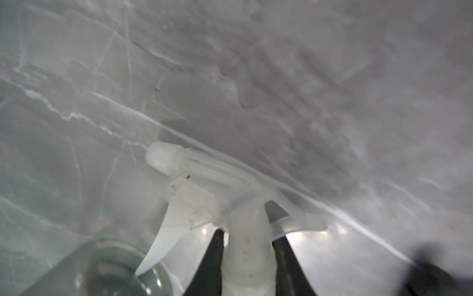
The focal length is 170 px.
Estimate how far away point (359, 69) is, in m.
0.080
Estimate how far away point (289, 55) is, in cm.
8.2
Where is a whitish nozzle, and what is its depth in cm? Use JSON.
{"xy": [161, 152], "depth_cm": 9.7}
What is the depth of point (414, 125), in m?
0.082
